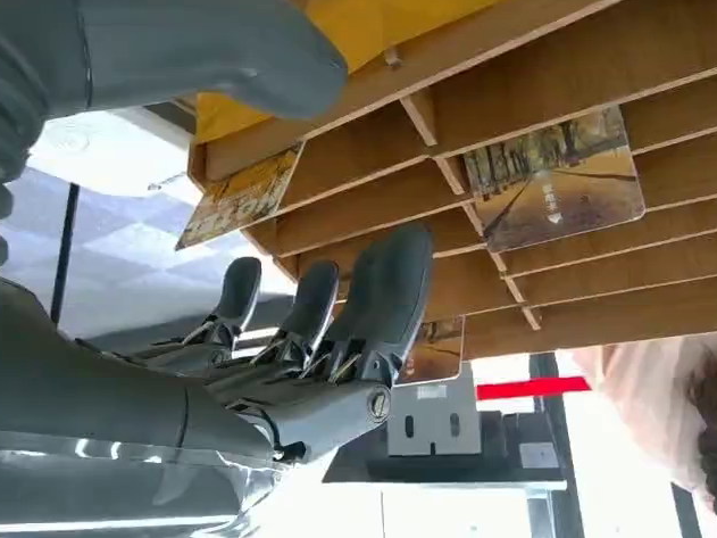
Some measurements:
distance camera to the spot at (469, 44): 15.2 centimeters
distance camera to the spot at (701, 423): 71.1 centimeters
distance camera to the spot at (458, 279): 26.9 centimeters
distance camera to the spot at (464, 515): 336.7 centimeters
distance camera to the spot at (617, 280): 22.7 centimeters
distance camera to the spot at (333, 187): 20.2 centimeters
